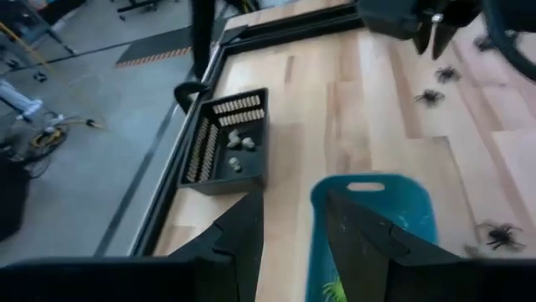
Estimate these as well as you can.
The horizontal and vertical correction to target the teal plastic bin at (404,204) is 12 centimeters to the right and 8 centimeters down.
